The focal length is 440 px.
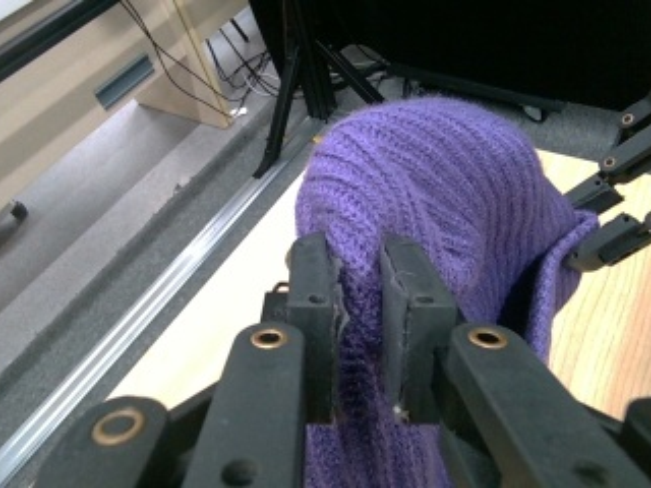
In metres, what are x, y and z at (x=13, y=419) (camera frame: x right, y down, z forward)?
(-0.799, 0.451, 1.082)

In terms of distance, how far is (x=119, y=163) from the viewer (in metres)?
1.65

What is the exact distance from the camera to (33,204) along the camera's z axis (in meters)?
1.60

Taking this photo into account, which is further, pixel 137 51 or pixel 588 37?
pixel 137 51

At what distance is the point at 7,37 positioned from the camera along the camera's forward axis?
99.4 centimetres

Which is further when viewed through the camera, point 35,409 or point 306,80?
point 306,80

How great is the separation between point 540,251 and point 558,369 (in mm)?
216

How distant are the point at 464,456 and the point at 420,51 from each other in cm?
162.8

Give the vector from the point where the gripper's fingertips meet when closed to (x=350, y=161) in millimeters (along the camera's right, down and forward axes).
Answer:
(1, -29, 7)

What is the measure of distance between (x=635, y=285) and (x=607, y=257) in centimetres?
23.2

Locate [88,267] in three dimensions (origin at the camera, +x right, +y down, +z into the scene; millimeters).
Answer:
(-745, 74, 1346)

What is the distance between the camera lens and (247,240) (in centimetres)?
51.8

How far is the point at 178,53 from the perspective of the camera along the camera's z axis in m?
1.41

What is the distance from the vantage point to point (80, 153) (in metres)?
1.74

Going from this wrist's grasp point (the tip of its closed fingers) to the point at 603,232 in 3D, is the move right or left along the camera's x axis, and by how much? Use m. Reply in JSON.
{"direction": "right", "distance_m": 0.126}

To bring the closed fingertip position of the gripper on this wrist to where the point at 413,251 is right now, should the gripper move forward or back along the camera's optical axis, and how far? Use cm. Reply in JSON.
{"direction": "back", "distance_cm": 1.8}

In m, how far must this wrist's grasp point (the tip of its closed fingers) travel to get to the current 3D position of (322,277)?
0.03

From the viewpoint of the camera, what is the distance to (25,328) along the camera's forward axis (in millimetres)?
1245

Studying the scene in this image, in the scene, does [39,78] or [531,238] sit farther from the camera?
[39,78]

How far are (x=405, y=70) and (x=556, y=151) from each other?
1.935 ft

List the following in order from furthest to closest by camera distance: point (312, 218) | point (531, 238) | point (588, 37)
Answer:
point (588, 37)
point (531, 238)
point (312, 218)

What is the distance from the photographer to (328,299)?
7.9 cm

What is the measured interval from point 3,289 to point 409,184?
5.360 feet

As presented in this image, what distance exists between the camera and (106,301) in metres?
1.25

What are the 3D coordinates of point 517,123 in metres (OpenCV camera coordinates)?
(0.609, -0.385, 1.422)

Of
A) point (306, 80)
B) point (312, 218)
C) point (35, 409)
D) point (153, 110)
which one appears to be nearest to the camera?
point (312, 218)

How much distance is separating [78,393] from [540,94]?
1.57 m
